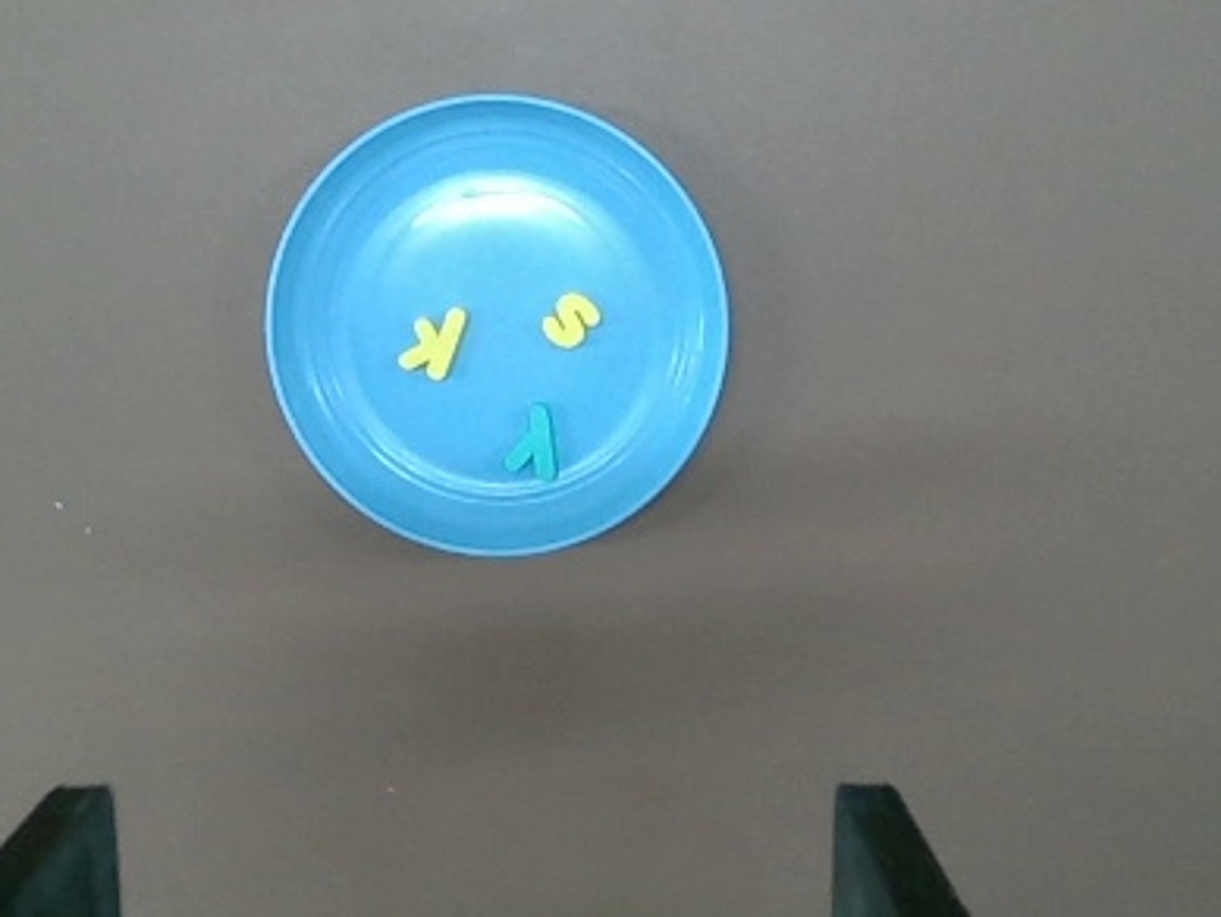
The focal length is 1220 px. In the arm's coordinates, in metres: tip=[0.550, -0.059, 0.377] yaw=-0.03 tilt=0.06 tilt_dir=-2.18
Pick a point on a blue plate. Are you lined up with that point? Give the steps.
Blue plate: pixel (359, 434)
Going straight down, the gripper lands at: (559, 380)
Offset right in the image ≈ -0.087 m
Offset up in the image ≈ -0.022 m
Image right, in the arm's axes = (cos(yaw), sin(yaw)) = (cos(-0.03), sin(-0.03)) = (1.000, -0.030)
Image up, in the arm's axes = (-sin(yaw), cos(yaw)) = (0.030, 1.000)
Move = offset right · image right + offset up · image up = -0.087 · (1.000, -0.030) + (-0.022) · (0.030, 1.000) = (-0.088, -0.019) m
Target = tip + move = (0.550, -0.059) + (-0.088, -0.019) = (0.462, -0.078) m
Length of the move = √((-0.088)² + (-0.019)²) = 0.090 m
Lined up (within 0.02 m)? 0.090 ≥ 0.02, so no
